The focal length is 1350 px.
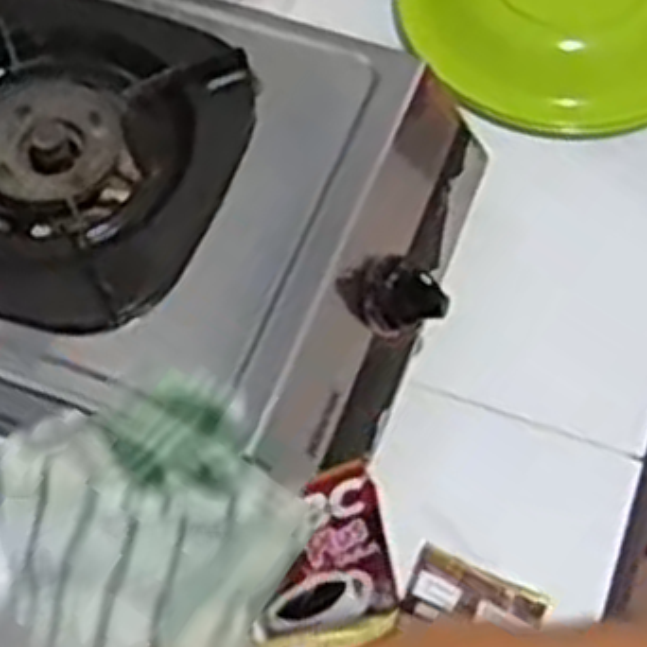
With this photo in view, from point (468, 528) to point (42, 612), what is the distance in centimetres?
39.8

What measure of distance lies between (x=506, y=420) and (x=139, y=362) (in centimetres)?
22.0

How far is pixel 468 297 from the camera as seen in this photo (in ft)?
2.75

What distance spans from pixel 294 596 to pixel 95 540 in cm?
33.3

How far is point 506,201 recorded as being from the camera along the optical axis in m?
0.88

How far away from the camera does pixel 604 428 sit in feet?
2.67

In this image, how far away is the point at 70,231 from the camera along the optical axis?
77.9 cm

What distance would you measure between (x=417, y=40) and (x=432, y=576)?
355mm

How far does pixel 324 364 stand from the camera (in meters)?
0.83

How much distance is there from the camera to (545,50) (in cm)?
90.4

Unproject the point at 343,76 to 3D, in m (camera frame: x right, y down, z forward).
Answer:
(0.012, -0.148, 0.804)

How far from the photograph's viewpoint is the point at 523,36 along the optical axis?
901mm

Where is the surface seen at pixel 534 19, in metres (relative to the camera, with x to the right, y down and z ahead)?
(0.143, -0.205, 0.904)

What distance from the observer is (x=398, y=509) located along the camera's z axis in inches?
30.39

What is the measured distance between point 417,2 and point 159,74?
204mm

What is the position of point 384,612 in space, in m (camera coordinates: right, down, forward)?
(0.033, 0.156, 0.750)

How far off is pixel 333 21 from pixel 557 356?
1.021 feet

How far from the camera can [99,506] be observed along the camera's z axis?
425mm
